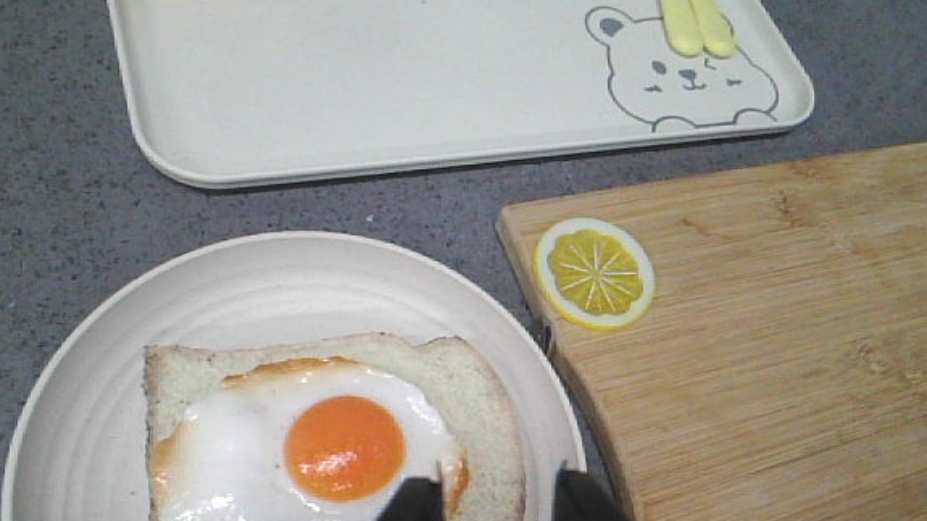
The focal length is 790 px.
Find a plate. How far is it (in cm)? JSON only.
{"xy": [278, 287], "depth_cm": 32.7}
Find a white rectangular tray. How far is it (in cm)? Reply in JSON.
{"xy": [253, 86], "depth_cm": 38.6}
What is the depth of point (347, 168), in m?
0.363
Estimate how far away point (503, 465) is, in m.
0.306
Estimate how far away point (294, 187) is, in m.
0.367
